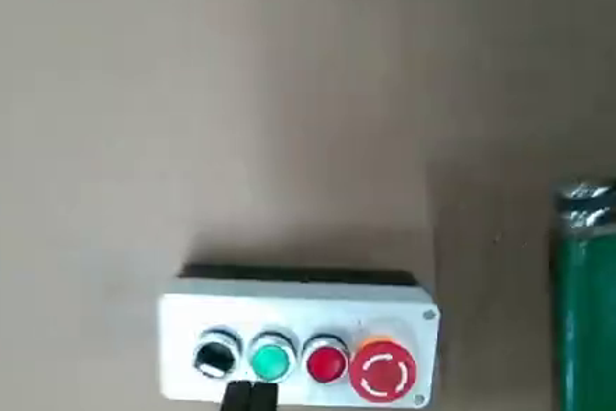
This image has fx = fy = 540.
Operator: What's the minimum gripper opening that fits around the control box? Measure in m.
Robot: Close to 0.097 meters.
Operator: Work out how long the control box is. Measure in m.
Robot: My estimate is 0.172 meters.
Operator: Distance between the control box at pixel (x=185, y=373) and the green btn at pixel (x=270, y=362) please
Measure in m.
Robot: I'd say 0.056 meters.
